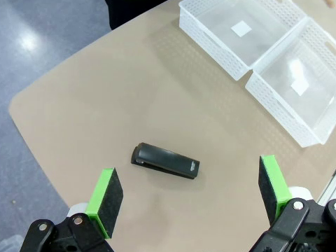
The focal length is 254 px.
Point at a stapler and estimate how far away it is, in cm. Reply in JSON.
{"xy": [165, 162], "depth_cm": 41.2}
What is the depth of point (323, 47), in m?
0.600
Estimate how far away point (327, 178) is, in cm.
48.8
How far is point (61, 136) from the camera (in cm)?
45.2
